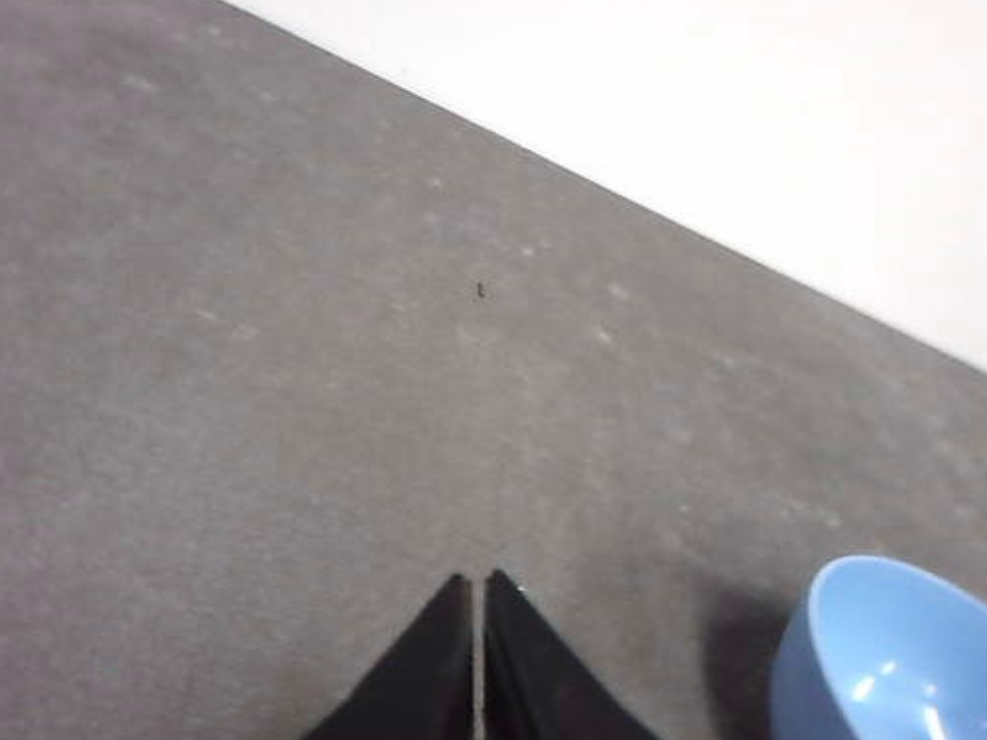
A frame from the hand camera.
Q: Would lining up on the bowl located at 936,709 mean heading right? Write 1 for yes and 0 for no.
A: 1
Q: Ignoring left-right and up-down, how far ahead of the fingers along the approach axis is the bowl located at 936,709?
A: 16.0 cm.
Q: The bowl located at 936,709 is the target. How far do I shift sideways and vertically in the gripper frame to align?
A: 16.5 cm to the right, then 15.4 cm down.
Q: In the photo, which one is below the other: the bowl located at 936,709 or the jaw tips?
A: The bowl located at 936,709.
